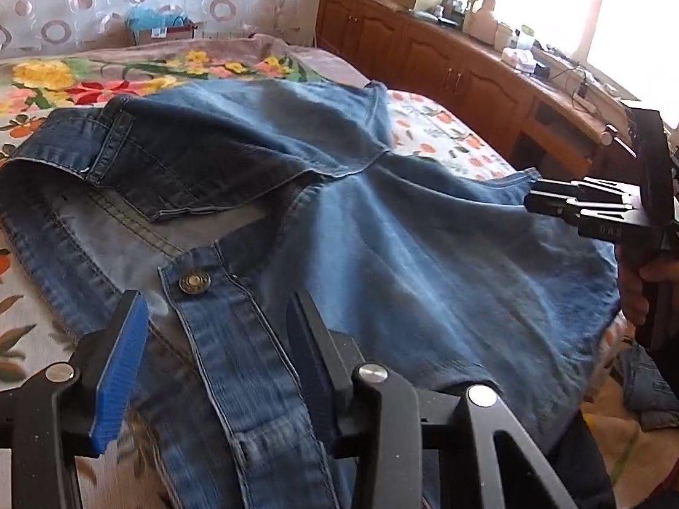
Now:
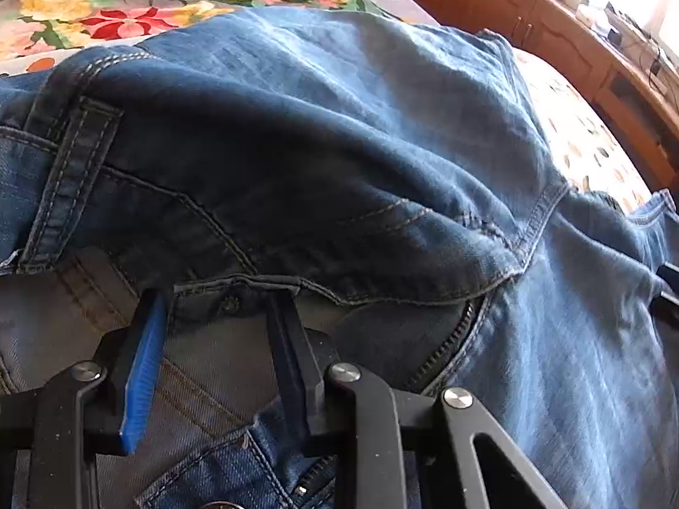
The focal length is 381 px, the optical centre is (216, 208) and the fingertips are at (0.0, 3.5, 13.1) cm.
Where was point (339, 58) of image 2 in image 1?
[246, 108]
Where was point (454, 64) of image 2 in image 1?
[321, 101]
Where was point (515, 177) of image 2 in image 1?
[345, 151]
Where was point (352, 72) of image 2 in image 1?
[252, 115]
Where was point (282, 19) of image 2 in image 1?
[215, 88]
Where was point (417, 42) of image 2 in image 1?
[299, 91]
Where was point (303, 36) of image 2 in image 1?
[226, 97]
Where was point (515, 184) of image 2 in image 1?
[344, 154]
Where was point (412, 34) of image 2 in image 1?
[298, 88]
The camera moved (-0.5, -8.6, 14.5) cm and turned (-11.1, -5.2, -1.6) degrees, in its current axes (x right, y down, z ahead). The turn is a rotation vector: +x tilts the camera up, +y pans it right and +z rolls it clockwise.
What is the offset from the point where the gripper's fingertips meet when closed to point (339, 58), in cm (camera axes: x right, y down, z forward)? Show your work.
Match in image 1: (246, 108)
Lens distortion: too large to triangulate
Estimated depth ≈ 21.2 cm
Right of the camera ≈ 7.6 cm
Down from the camera ≈ -9.2 cm
Offset = (right, down, depth) - fingertips = (7.6, -9.2, 21.2) - (0.0, 3.5, 13.1) = (7.6, -12.7, 8.1) cm
Between the fingers? no
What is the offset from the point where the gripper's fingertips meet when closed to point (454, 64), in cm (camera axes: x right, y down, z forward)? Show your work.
Match in image 1: (321, 101)
Lens distortion: too large to triangulate
Estimated depth ≈ 19.5 cm
Right of the camera ≈ 15.2 cm
Down from the camera ≈ -9.2 cm
Offset = (right, down, depth) - fingertips = (15.2, -9.2, 19.5) - (0.0, 3.5, 13.1) = (15.2, -12.7, 6.4) cm
Between the fingers? no
